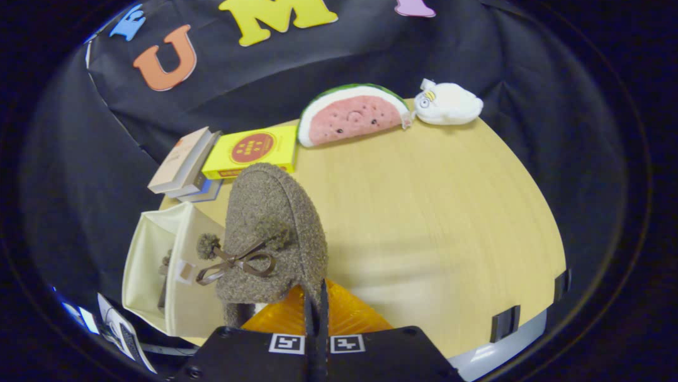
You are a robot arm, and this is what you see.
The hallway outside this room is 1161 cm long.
Could you tell me how far apart the white plush near <447, 104> and the wooden table near <439, 226> really are? Answer in millimeters. Tell me briefly. I'd say 336 mm.
Depth estimate for the white plush near <447, 104>, please. Answer in millimeters. Tell me briefly. About 404 mm from the camera.
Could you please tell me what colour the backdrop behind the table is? Black
Give the depth of the point at <428, 118> relative to the camera. Answer in millimeters. Tell me briefly. Estimated at 462 mm.
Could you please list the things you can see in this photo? Shoe, plush toys, books, bin, letters, table, gripper
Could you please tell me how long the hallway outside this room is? The hallway outside this room is 1161 cm long.
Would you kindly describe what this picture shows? A robot gripper holds a fuzzy brown shoe with a bow over a light wooden table, with plush toys, books and a cream bin around it and colourful letters on a dark cloth behind.
